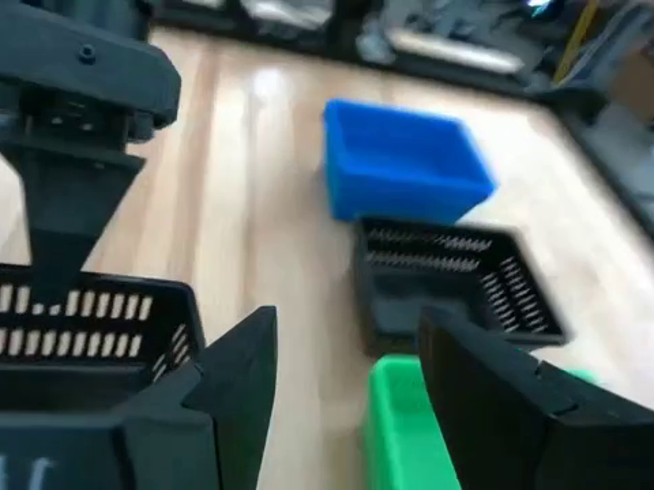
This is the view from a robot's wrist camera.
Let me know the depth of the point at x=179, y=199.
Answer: 389 mm or so.
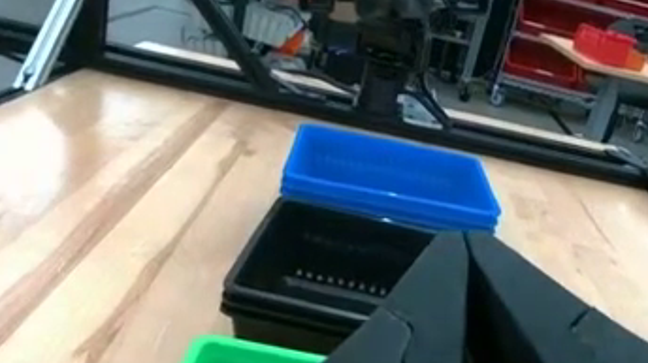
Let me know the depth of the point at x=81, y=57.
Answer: 744 mm or so.
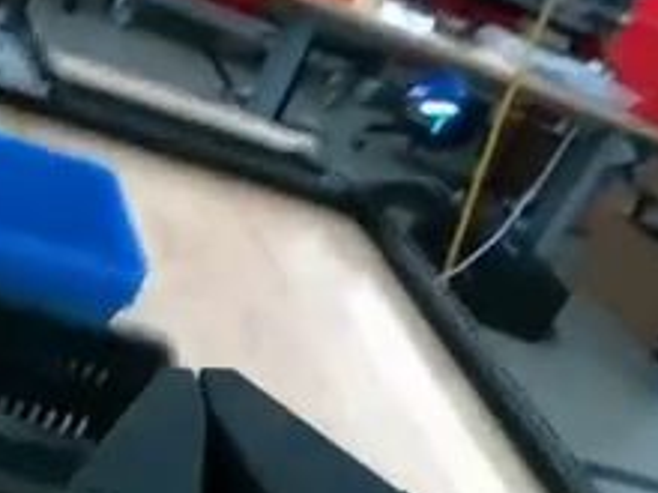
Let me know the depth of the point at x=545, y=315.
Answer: 3017 mm or so.
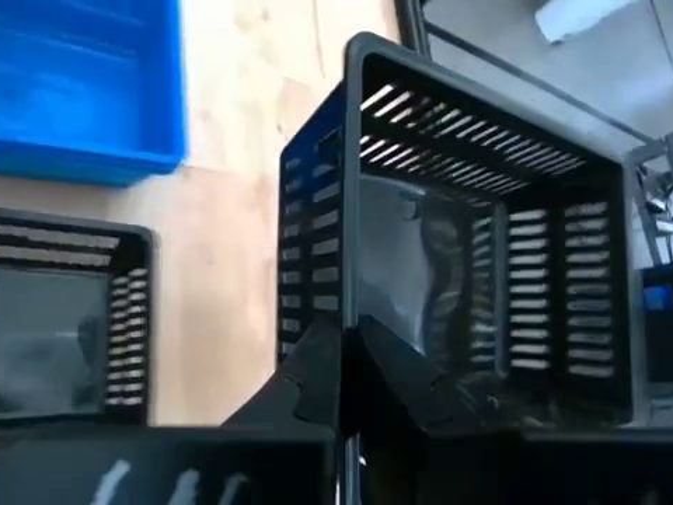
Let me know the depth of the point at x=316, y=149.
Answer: 121 mm or so.
